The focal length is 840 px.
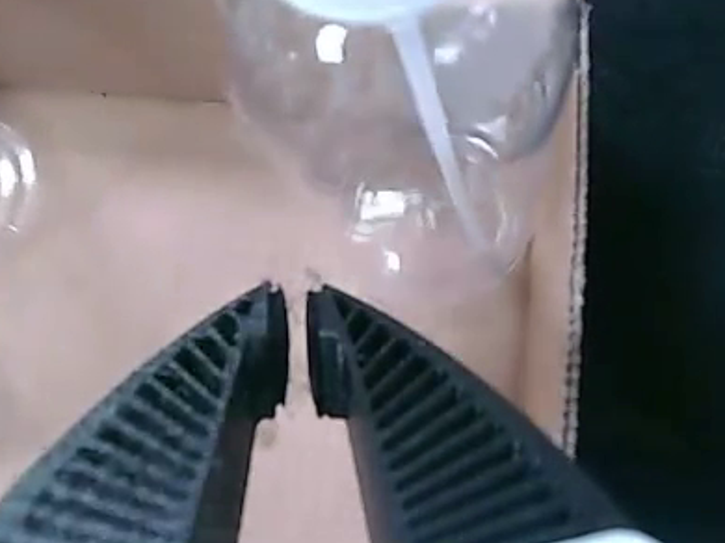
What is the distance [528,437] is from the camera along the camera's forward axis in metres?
0.099

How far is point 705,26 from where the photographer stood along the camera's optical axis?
0.571ft

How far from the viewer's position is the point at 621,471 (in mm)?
161

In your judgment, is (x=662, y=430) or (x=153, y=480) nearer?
(x=153, y=480)

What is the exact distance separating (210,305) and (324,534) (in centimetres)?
5.0

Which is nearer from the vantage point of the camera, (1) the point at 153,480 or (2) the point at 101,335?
(1) the point at 153,480

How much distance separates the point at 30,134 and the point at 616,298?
13.3 cm

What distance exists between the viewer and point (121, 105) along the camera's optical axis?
19.0 cm

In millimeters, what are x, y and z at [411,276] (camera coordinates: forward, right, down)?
(173, 10, 1)

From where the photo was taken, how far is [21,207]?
7.35 inches

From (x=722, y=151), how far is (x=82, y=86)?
0.138 meters

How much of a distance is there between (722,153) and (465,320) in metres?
0.061

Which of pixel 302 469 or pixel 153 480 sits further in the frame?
pixel 302 469

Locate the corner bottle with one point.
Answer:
(320,101)

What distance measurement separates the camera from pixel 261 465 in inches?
6.64

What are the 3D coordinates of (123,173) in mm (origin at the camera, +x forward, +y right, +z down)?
(185, -53, -22)

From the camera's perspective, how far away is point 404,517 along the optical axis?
0.298ft

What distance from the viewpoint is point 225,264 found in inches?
7.00
